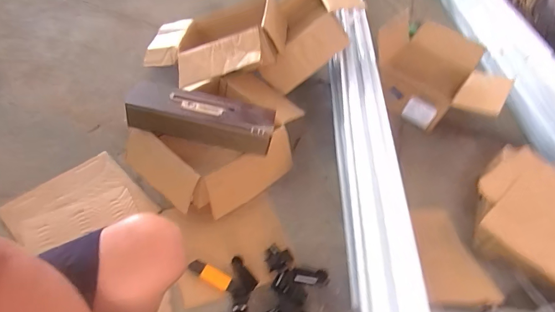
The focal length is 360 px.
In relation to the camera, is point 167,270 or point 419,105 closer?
point 167,270

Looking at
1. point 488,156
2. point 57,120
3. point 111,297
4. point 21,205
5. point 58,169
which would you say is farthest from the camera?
point 488,156

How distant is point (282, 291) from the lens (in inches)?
33.51

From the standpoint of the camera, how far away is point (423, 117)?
52.58 inches

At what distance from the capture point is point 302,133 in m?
1.20

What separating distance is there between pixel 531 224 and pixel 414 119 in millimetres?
474

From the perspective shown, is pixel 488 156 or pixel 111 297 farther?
pixel 488 156

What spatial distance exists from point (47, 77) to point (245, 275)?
40.55 inches

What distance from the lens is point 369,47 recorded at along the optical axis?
1.22m

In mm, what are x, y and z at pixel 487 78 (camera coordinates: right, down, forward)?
(759, -287, 1385)

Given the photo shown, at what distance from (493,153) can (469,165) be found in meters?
0.12

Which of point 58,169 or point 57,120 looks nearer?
point 58,169

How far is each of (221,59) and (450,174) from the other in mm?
833

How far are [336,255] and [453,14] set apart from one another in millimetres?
1990

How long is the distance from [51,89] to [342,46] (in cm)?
102.4

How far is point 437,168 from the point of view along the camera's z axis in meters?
1.27

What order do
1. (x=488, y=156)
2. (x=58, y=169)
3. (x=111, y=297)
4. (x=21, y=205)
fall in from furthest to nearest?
(x=488, y=156)
(x=58, y=169)
(x=21, y=205)
(x=111, y=297)

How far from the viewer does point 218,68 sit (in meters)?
1.09

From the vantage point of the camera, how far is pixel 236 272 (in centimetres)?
85.1

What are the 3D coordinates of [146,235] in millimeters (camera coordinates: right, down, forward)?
(-168, 101, 449)

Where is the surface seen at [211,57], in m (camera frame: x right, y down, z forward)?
(-0.217, -0.324, 1.144)

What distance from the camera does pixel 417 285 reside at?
0.76 m

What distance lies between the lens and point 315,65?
120.9cm
